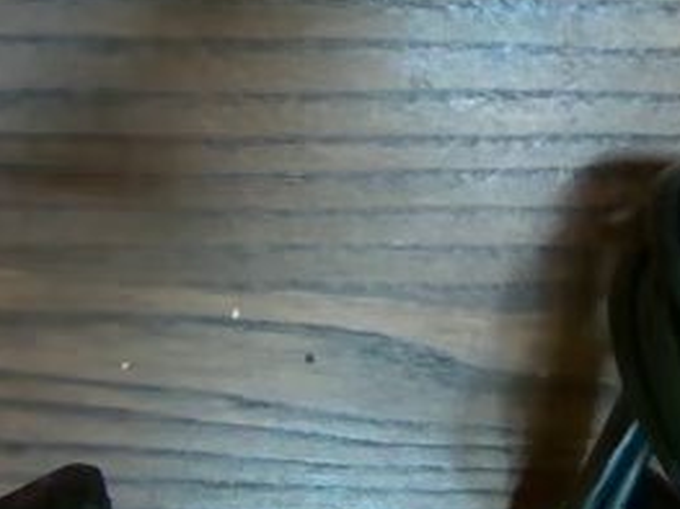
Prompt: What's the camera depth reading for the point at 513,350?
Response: 0.150 m

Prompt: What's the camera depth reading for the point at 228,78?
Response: 0.138 m

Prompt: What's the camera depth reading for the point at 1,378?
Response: 0.151 m

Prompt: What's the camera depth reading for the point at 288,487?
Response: 0.157 m

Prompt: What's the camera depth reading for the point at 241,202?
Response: 0.143 m

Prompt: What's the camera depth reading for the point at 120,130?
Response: 0.140 m

